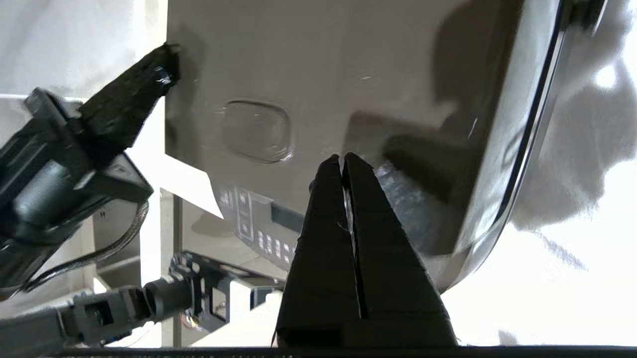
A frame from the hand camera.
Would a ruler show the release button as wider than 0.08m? no
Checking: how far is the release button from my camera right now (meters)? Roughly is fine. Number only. 0.23
